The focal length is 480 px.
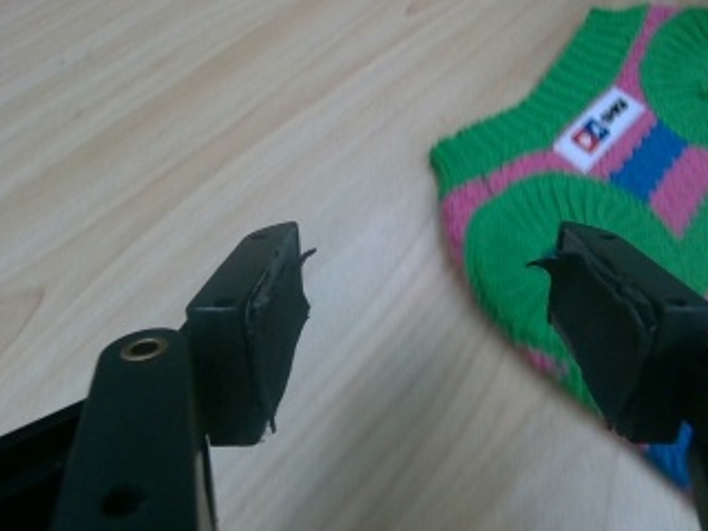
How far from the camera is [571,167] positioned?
6.18 inches

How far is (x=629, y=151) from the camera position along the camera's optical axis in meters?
0.158

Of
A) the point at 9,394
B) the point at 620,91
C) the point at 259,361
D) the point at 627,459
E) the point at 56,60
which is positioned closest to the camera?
the point at 259,361

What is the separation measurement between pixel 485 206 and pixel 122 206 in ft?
0.401

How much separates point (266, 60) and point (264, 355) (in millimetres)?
153

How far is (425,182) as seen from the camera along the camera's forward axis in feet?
0.547

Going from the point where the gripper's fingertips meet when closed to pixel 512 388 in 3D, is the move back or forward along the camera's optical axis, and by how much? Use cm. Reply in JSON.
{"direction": "forward", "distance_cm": 2.4}

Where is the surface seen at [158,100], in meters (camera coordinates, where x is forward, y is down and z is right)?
(0.190, -0.063, -0.075)

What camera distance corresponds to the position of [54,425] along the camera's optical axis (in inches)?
2.72

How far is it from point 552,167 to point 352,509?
122mm

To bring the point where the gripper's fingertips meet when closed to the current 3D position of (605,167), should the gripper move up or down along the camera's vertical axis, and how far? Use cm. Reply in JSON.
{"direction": "up", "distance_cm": 3.6}

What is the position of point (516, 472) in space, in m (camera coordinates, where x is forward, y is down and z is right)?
(0.124, 0.055, 0.043)

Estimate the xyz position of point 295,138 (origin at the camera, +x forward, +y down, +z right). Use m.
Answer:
(0.179, -0.047, -0.021)

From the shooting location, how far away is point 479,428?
13.0cm

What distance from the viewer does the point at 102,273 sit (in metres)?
0.159

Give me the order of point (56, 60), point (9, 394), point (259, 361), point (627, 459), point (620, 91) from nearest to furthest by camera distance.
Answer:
point (259, 361) → point (627, 459) → point (9, 394) → point (620, 91) → point (56, 60)

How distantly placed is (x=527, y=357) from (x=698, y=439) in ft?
0.221

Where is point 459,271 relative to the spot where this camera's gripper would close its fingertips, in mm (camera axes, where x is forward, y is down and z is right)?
(41, 0, 14)

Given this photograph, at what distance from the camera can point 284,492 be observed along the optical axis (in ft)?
0.416

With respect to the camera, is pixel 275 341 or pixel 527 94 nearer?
pixel 275 341

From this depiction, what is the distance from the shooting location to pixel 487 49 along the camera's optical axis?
19.3cm

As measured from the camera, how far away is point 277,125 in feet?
0.596

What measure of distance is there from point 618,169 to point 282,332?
12.9cm

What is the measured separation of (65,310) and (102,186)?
46 millimetres

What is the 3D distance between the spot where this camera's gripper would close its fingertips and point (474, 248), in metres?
0.043

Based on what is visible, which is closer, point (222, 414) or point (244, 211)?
point (222, 414)

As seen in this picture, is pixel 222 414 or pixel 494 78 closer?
pixel 222 414
